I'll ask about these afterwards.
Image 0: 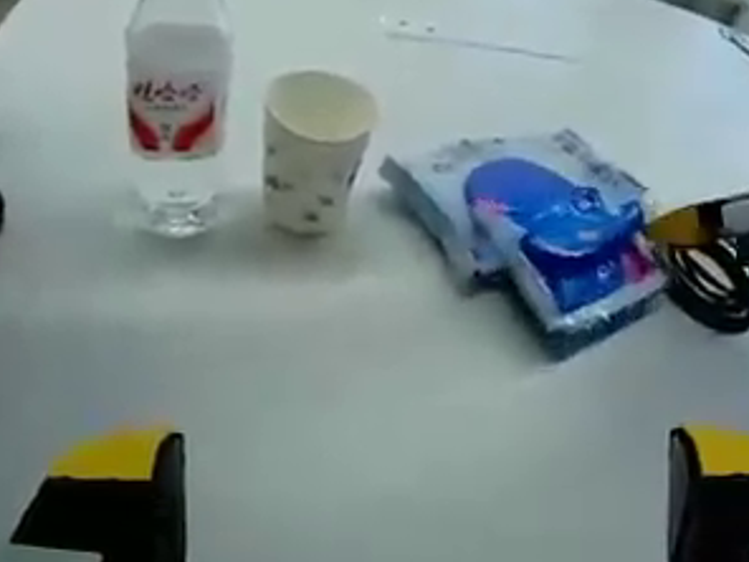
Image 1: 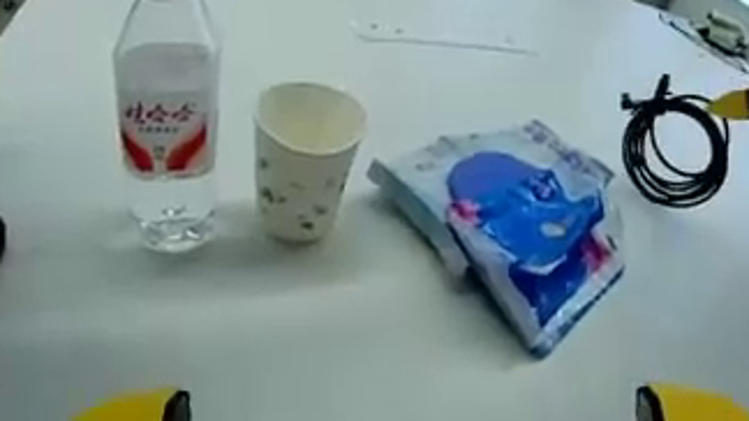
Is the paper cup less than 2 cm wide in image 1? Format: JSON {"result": false}
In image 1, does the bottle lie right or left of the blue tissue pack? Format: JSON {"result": "left"}
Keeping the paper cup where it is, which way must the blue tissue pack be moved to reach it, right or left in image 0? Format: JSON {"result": "left"}
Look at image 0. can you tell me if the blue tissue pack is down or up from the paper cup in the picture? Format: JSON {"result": "down"}
